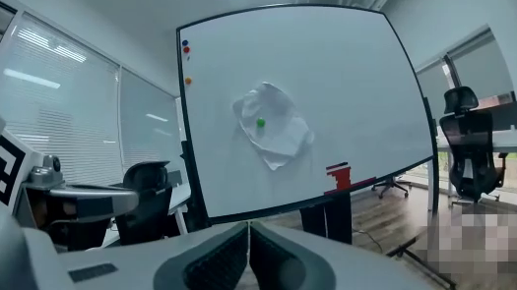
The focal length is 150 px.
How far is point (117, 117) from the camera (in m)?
1.30
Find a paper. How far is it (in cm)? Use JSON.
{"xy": [284, 135], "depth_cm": 52.0}
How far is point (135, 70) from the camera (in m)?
1.60
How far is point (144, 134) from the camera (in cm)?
170.5
